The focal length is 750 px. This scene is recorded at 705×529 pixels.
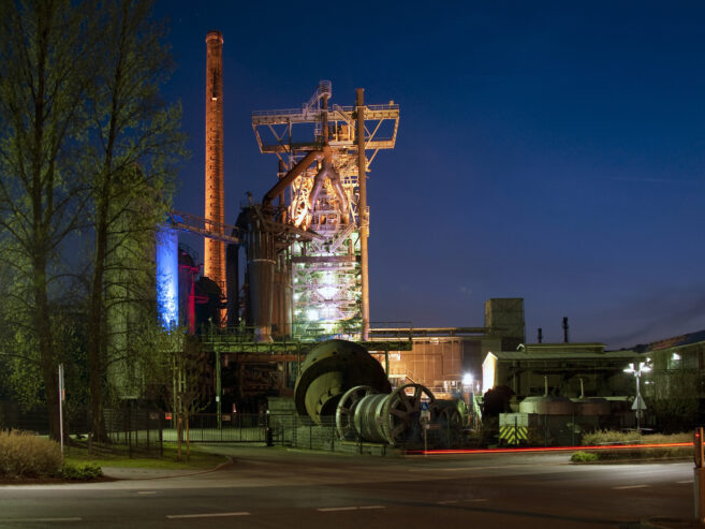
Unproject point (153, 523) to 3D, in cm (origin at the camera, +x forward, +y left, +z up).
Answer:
(1142, 305, -397)

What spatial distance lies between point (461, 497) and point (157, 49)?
63.2 feet

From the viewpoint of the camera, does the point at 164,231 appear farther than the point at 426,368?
No

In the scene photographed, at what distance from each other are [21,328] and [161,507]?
551 inches

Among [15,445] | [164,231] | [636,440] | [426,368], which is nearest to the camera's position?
[15,445]

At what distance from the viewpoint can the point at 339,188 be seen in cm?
7224

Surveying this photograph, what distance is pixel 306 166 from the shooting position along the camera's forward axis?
229 ft

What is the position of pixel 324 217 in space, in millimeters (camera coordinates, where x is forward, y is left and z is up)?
(73543, 2757, 4660)

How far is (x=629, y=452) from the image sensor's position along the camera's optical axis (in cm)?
2680

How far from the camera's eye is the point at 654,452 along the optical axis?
88.8 ft

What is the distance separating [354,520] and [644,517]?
15.5 ft

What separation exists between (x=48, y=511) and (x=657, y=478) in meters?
15.3

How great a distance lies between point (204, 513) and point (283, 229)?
53.3 m

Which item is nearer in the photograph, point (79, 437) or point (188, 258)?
point (79, 437)

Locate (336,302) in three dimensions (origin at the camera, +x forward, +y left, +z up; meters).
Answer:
(71.05, 1.54, -3.58)

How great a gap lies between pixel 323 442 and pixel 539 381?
24184 millimetres

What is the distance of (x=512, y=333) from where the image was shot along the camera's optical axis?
71061 mm

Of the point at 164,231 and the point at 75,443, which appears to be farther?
the point at 164,231

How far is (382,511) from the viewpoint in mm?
13388

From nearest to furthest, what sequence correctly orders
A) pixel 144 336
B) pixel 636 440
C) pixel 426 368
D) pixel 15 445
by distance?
pixel 15 445 < pixel 144 336 < pixel 636 440 < pixel 426 368

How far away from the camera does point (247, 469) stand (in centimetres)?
2482

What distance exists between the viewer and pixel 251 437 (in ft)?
143

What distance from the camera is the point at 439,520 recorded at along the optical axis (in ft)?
40.2
